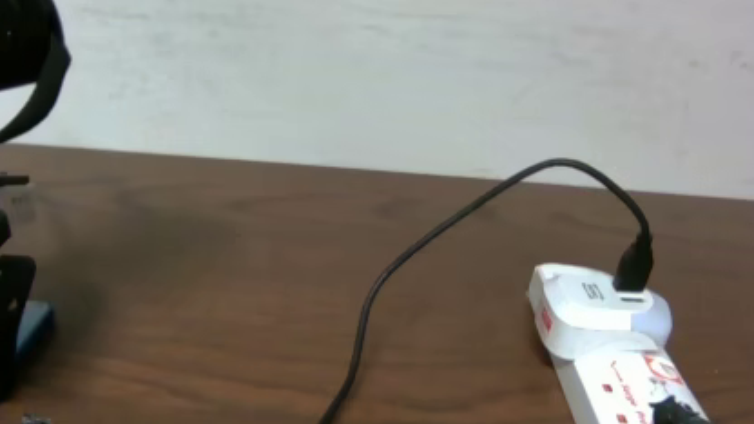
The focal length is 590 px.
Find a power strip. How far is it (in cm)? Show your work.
Location: (604, 327)
Edge pixels: (574, 418), (680, 376)
Apparent size = √((680 - 574)² + (418 - 376)²) = 114 px
True size ≈ 6.4 cm
Depth = focal length × true size / apparent size = 590 × 6.4 / 114 = 33.1 cm
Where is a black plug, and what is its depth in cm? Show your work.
Location: (637, 261)
Edge pixels: (627, 290), (645, 235)
Apparent size = √((645 - 627)² + (290 - 235)²) = 58 px
True size ≈ 3.2 cm
Depth = focal length × true size / apparent size = 590 × 3.2 / 58 = 32.6 cm
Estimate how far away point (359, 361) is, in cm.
36.1
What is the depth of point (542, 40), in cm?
53.3
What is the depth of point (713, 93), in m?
0.545
